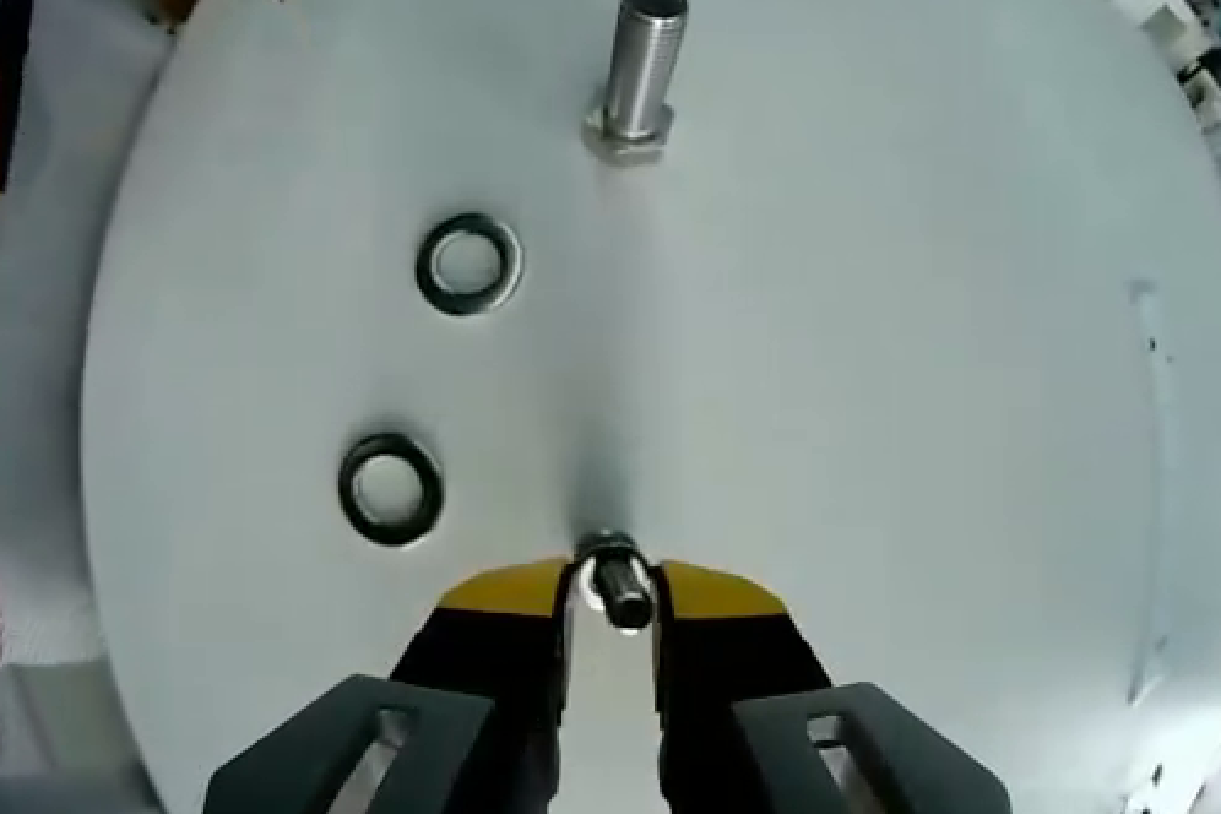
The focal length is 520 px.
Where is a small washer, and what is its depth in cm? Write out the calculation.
Position in the image: (486, 229)
Opposite edges: (418, 264), (521, 264)
Size in pixels = 521 - 418 = 103 px
Actual size ≈ 3.5 cm
Depth = focal length * actual size / size in pixels = 520 * 3.5 / 103 = 17.7 cm
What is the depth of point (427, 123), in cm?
18.0
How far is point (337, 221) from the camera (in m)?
0.168
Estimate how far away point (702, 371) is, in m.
0.163
